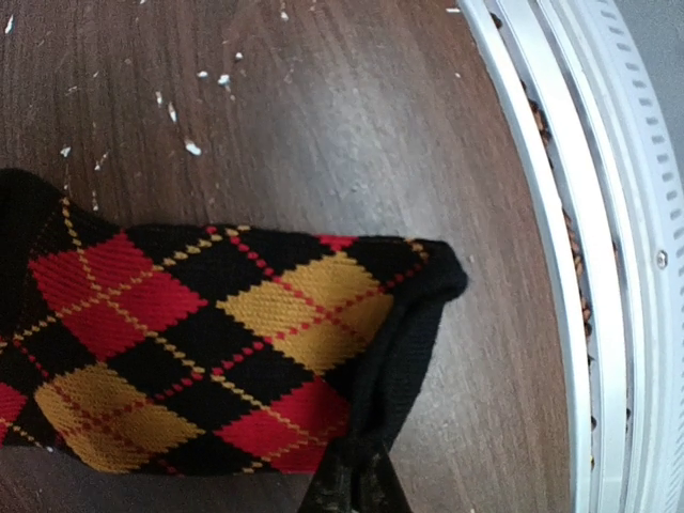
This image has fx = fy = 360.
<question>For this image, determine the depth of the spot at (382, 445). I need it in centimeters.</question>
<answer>8.5 cm</answer>
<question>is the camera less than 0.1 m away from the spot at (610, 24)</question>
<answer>no</answer>
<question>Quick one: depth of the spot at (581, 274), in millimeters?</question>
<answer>132 mm</answer>
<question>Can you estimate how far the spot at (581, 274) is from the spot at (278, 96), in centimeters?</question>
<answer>13.7 cm</answer>
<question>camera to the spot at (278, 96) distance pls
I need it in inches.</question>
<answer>4.1 in</answer>
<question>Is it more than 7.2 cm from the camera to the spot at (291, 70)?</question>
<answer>yes</answer>
